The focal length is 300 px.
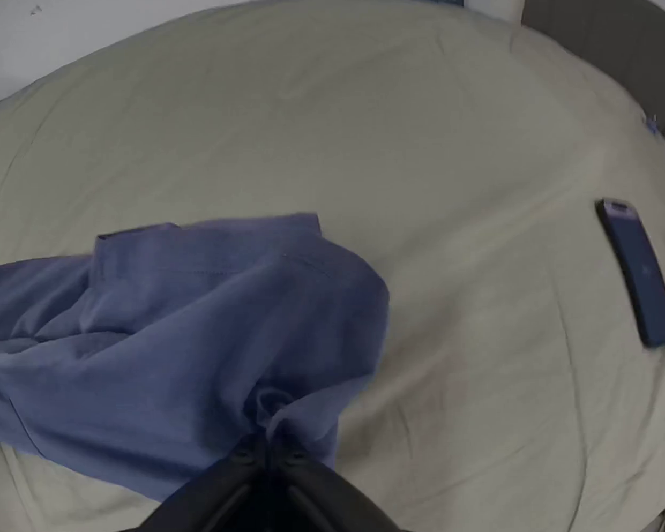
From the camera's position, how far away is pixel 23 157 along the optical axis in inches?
11.13

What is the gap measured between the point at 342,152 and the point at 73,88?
0.62 meters

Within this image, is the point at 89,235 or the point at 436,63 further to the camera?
the point at 436,63

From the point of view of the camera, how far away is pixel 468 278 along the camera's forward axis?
0.19 meters

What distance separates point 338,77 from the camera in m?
0.31

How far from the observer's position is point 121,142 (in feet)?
0.87

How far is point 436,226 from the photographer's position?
207mm

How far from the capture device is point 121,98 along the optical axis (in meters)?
0.33

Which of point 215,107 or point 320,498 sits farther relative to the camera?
point 215,107

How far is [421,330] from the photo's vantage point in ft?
0.55

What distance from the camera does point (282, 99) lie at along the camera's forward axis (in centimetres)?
28.8

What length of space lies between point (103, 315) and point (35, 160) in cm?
34.6

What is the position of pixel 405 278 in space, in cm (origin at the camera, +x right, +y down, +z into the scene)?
(4.5, 0.7, 18.5)

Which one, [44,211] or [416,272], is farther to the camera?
[44,211]

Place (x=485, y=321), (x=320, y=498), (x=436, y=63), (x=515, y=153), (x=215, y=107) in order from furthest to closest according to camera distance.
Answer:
(x=436, y=63) → (x=215, y=107) → (x=515, y=153) → (x=485, y=321) → (x=320, y=498)

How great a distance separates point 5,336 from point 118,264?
5.30 inches

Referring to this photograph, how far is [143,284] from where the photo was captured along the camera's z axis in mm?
166

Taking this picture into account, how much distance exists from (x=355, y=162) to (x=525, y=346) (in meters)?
0.18

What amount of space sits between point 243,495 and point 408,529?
10.9cm

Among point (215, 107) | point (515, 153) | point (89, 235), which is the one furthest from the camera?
point (215, 107)

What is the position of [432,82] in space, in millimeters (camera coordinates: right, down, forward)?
(126, -217, 316)

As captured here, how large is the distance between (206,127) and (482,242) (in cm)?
26.2

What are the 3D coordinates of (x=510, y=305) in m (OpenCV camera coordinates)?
(0.118, 0.021, 0.180)
